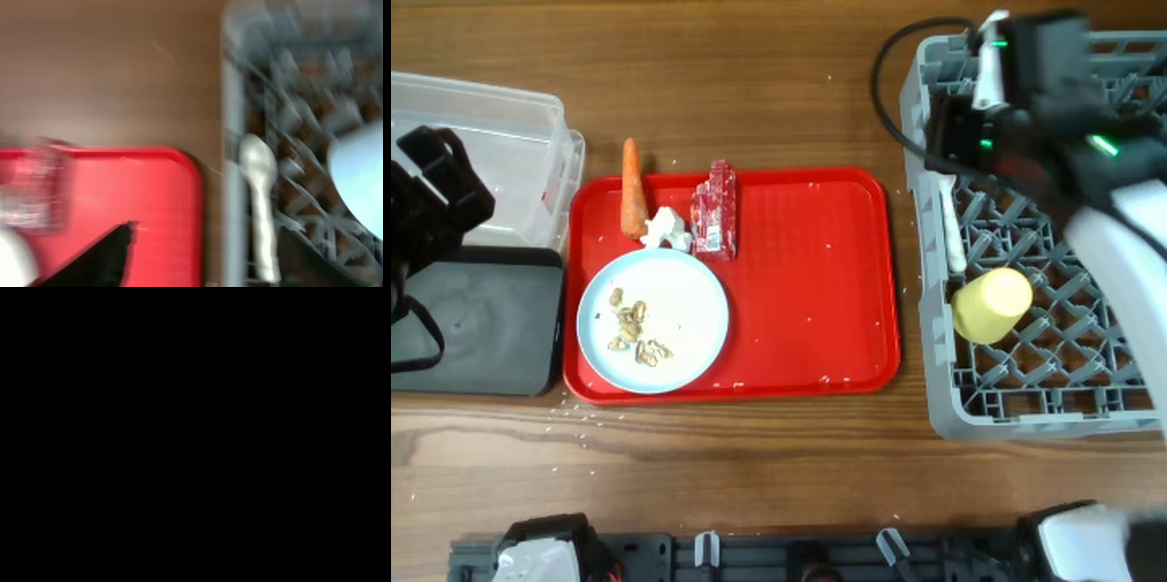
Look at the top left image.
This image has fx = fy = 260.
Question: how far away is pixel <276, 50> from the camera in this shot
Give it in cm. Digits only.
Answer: 32.2

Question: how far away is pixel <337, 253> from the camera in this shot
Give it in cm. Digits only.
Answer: 28.8

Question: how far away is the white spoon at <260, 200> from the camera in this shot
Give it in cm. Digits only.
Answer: 29.8

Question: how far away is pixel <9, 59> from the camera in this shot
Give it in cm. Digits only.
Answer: 45.0

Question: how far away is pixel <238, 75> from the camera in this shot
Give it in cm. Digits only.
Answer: 26.1

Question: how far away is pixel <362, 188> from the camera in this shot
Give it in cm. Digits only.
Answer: 21.4

